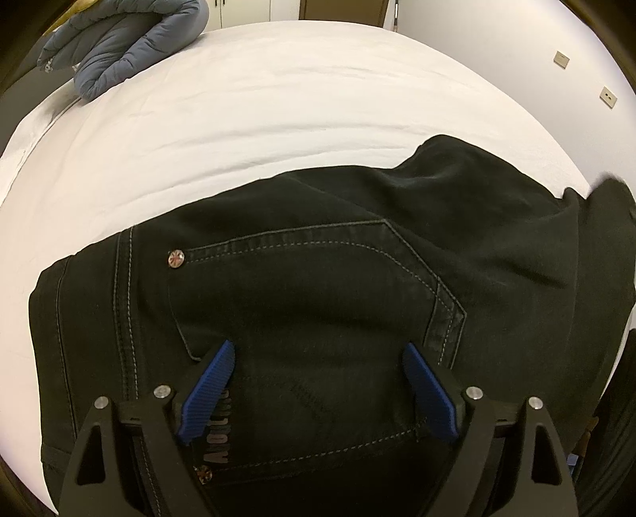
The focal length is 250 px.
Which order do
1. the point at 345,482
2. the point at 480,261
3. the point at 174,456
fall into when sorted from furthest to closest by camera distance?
the point at 480,261
the point at 345,482
the point at 174,456

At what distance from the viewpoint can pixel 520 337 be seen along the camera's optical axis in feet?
0.407

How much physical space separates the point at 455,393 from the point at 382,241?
0.089 meters

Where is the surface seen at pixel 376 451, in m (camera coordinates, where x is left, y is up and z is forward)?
(-0.029, -0.091, 0.100)

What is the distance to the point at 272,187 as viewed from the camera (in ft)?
0.473

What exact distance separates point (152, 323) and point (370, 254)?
0.435 ft

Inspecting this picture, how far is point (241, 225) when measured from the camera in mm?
133

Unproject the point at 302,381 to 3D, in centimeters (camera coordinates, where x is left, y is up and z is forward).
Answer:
(0.8, -5.3, 11.4)

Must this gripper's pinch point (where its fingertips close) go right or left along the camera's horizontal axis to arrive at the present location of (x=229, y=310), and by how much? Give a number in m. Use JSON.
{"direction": "left", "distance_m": 0.047}

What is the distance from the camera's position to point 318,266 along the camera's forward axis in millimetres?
125

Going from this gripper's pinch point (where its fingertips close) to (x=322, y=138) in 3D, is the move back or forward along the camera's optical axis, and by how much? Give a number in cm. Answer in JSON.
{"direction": "forward", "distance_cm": 7.2}

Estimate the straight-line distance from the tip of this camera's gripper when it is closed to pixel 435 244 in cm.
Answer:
9.2

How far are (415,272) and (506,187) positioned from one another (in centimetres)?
13.9

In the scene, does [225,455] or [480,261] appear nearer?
[225,455]

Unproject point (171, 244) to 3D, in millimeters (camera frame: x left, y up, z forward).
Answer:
(91, 19, 131)

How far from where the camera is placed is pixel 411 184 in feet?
0.513

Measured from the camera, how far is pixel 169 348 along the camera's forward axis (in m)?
0.114

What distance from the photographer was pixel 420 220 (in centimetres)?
14.9

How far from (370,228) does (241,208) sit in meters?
0.076

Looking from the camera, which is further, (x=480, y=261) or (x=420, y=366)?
(x=480, y=261)

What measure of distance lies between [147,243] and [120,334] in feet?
0.201

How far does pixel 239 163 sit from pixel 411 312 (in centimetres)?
17.3

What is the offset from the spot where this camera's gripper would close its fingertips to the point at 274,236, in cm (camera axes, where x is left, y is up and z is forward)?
(2.4, 5.6, 0.0)

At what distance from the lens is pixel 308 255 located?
5.01 inches

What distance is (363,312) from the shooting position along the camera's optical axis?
12.3 centimetres

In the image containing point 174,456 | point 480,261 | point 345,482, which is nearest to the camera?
point 174,456
